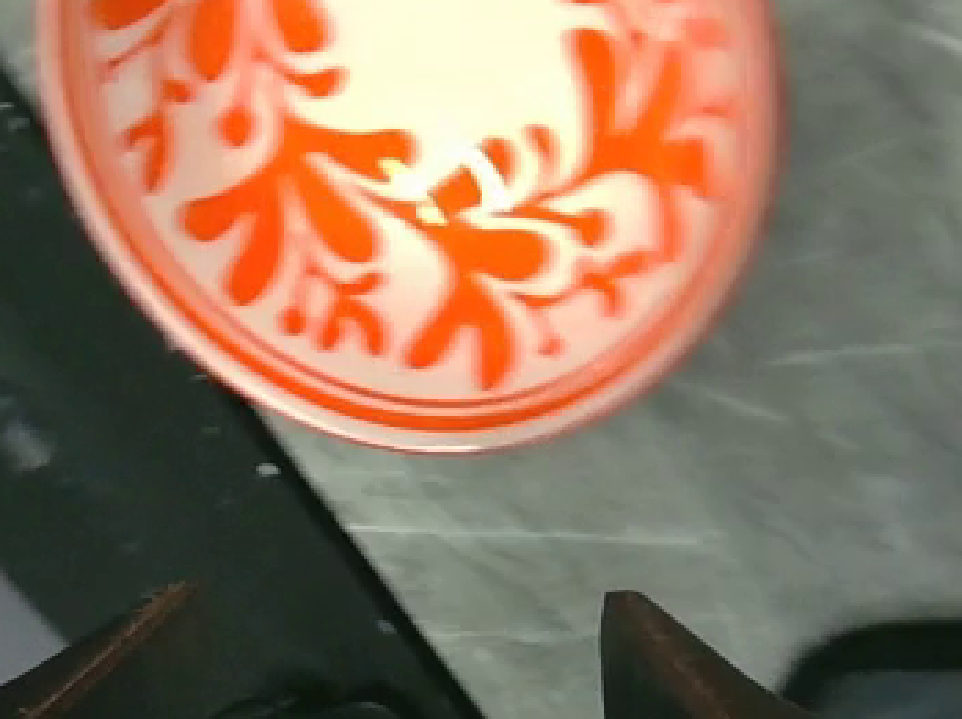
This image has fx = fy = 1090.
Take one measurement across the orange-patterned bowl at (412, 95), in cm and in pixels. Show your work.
Actual span ≈ 11.4 cm
Edge pixels: (53, 136), (775, 136)
Span in the image = 775 − 53 = 722 px
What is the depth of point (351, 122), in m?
0.207
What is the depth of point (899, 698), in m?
0.264
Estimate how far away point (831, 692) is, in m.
0.270
